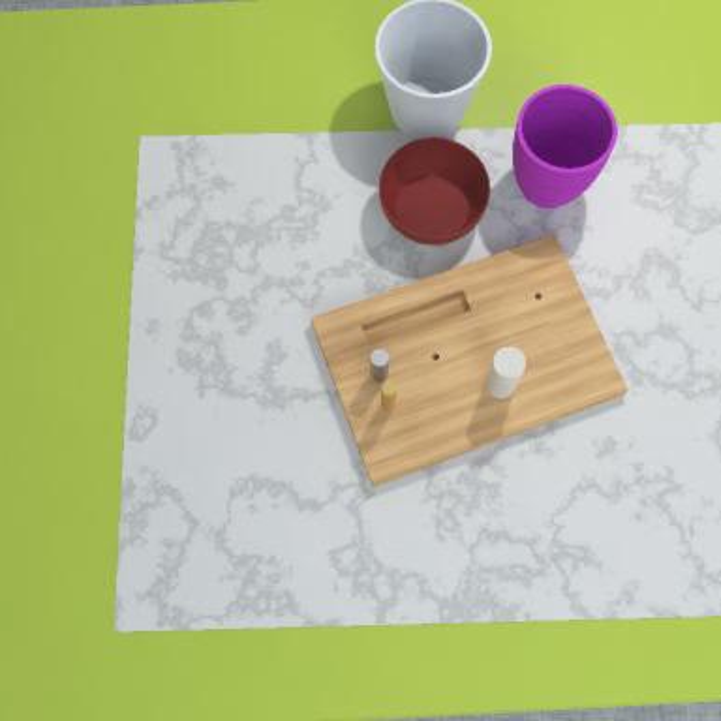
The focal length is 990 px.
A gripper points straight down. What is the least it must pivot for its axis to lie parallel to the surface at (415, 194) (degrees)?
90
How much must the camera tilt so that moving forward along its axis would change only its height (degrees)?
18
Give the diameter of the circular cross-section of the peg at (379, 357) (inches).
0.5
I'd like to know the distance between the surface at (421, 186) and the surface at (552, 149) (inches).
4.0
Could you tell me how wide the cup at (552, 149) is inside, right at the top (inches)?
2.4
